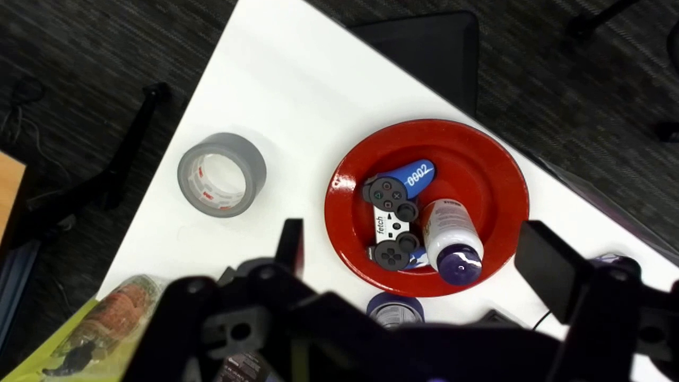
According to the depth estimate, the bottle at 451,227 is 46 centimeters from the camera.
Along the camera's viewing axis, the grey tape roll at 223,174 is 54 centimeters out.
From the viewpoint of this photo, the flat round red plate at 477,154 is 48 centimeters away.
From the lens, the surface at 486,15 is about 115 centimeters away.
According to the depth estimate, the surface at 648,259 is 53 centimeters from the camera.
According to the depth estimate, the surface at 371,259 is 53 centimeters from the camera.
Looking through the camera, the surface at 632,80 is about 119 centimeters away.
